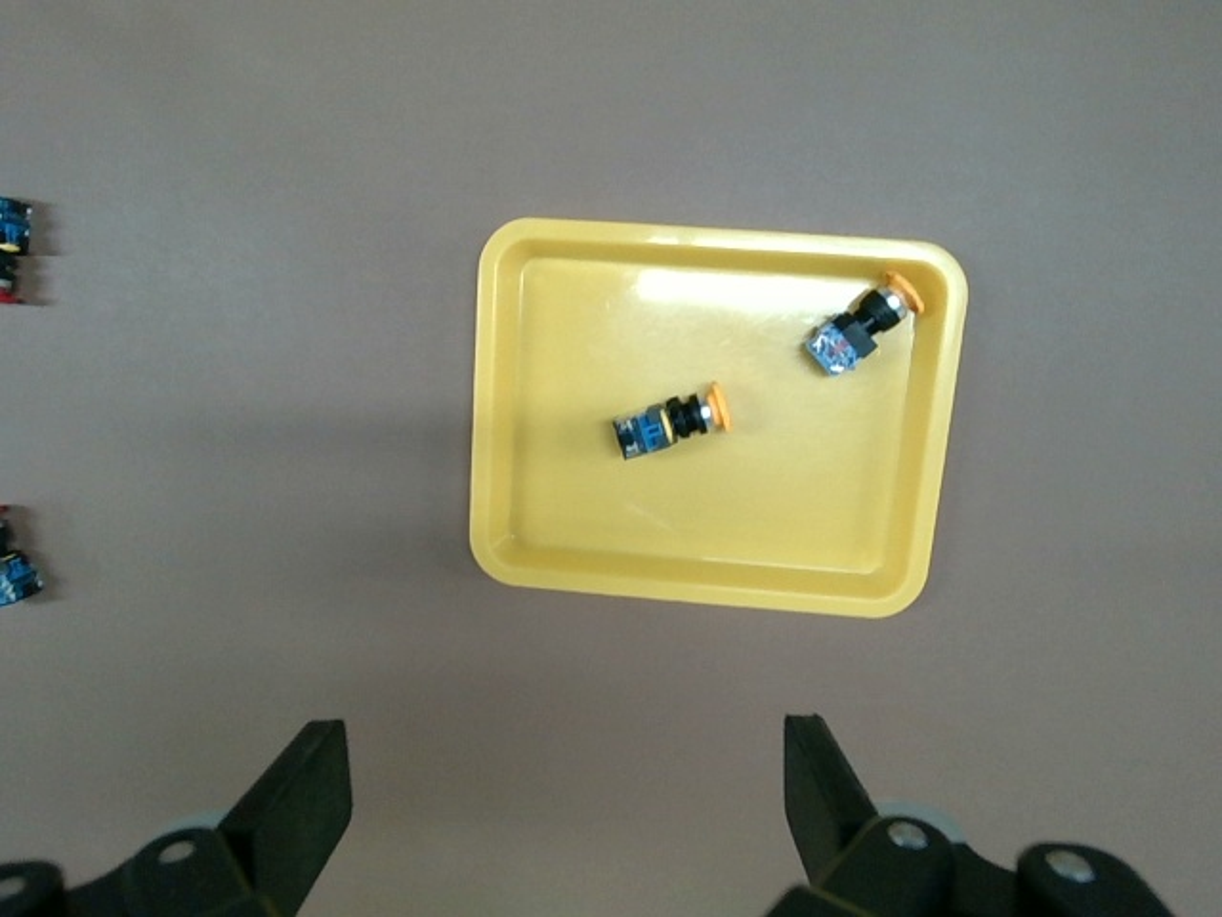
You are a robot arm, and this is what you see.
Prompt: Report the depth value at the yellow tray. A rough figure will do. Use a full sentence.
Response: The yellow tray appears at a camera distance of 55 cm.

Prompt: Tell me the width of the yellow tray in the real world. A rough figure will do. Use a full sentence.
Response: The real width of the yellow tray is roughly 33 cm.

